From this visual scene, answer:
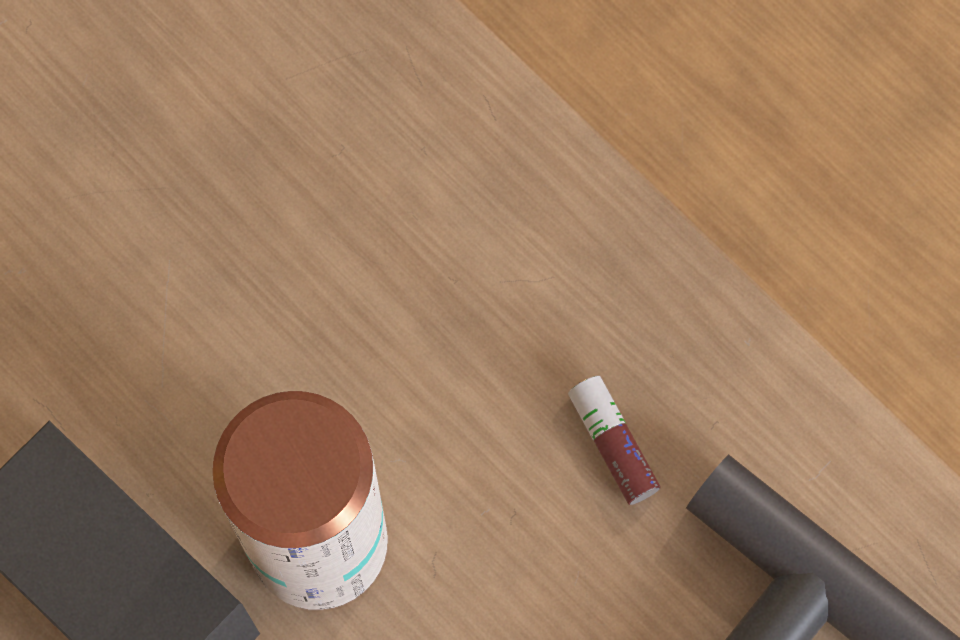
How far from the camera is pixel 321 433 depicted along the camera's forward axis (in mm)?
740

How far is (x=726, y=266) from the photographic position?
0.90m

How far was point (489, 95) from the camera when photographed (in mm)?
919

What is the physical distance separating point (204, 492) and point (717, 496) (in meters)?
0.20

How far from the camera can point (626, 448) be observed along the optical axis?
86.2 centimetres

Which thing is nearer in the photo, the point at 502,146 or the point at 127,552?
the point at 127,552

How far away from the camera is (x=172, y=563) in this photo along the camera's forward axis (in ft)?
2.60

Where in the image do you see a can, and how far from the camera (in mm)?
[303, 498], 734 mm

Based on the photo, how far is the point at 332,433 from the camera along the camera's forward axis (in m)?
0.74

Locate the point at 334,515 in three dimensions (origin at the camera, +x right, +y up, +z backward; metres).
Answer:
(-0.047, -0.064, -0.732)

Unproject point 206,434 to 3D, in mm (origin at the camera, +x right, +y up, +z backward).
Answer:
(-107, -45, -878)

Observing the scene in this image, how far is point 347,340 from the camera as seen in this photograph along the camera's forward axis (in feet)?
2.92

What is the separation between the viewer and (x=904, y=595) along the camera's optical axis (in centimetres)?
84.0

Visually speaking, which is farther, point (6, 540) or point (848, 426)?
point (848, 426)

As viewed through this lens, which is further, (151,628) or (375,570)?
(375,570)

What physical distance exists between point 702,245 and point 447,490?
14.3 cm

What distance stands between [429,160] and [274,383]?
11.1cm

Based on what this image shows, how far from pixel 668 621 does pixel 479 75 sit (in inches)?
9.28
